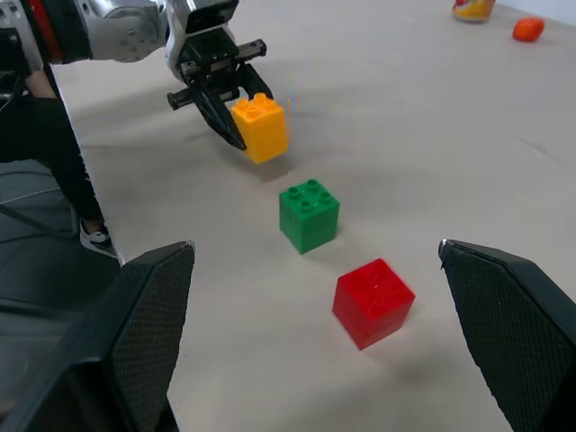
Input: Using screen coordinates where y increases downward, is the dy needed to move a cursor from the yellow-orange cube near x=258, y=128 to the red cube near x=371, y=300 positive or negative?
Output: positive
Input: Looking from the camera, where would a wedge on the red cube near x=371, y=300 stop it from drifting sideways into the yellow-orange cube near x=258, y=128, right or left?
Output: left
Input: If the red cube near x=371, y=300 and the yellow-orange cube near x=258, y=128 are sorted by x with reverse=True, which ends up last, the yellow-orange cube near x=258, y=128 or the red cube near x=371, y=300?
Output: the yellow-orange cube
